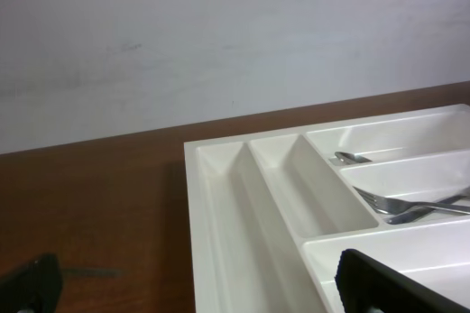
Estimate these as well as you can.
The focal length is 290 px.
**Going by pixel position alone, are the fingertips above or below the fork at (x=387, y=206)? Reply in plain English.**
In the shot, the fingertips are below the fork at (x=387, y=206).

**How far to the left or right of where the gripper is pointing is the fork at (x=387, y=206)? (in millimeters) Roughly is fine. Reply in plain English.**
The sideways correction needed to align the end effector with the fork at (x=387, y=206) is 218 millimetres right.

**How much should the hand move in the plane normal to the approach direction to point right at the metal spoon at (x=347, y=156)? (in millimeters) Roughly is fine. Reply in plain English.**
The alignment correction needed for the metal spoon at (x=347, y=156) in the tool frame is 222 millimetres right and 113 millimetres down.

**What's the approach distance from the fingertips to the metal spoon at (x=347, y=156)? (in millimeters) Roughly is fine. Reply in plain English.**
The gripper's remaining advance to be level with the metal spoon at (x=347, y=156) is 331 millimetres.

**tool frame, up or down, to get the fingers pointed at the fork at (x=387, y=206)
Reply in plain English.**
In the gripper frame, the vertical direction toward the fork at (x=387, y=206) is down.

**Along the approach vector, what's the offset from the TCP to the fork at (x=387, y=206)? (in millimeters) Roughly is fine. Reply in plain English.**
The forward distance from the fingertips along the approach axis to the fork at (x=387, y=206) is 213 millimetres.

